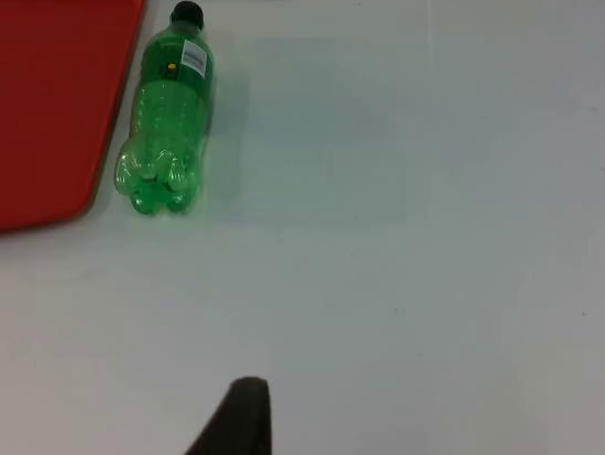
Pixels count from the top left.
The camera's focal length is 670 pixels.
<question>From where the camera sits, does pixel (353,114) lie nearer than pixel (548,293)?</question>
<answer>No.</answer>
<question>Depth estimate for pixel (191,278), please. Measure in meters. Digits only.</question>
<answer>0.474</answer>
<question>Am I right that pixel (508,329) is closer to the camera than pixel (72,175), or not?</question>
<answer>Yes.</answer>
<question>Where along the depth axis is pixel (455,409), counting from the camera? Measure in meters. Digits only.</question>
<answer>0.403</answer>
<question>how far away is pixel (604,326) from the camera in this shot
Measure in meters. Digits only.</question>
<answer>0.438</answer>
